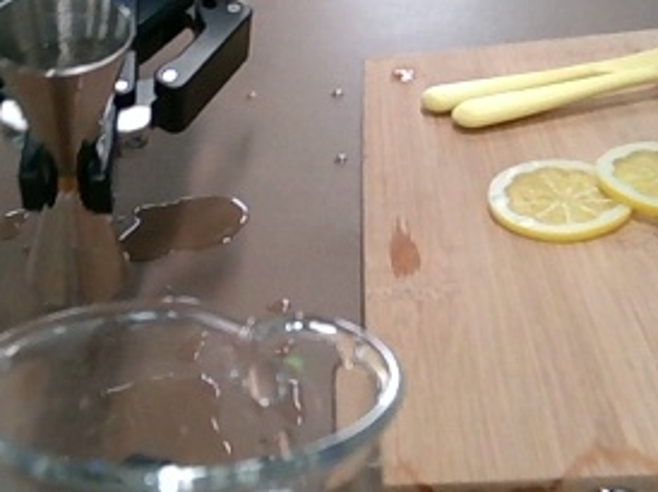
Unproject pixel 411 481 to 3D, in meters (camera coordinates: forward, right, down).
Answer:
(0.273, 0.023, 0.066)

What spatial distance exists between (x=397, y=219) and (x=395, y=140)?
7.4cm

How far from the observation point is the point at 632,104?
45.8 centimetres

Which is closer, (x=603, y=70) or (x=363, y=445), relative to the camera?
(x=363, y=445)

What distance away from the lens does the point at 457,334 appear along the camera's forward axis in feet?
1.070

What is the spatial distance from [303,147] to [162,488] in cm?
40.2

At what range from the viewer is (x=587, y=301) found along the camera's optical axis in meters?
0.334

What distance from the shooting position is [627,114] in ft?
1.481

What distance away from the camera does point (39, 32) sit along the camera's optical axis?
274 millimetres

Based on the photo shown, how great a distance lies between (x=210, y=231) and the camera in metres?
0.439

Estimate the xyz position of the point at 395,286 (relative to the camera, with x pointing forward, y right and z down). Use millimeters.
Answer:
(355, 24, 15)

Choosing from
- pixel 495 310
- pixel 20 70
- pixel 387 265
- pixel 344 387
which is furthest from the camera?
pixel 387 265

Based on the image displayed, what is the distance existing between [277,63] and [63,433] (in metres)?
0.487

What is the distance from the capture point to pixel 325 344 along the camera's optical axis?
165 mm

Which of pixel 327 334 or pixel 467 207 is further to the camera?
pixel 467 207

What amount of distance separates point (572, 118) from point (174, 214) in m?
0.200

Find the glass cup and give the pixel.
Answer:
(174, 483)

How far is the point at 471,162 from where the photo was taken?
42.8 cm
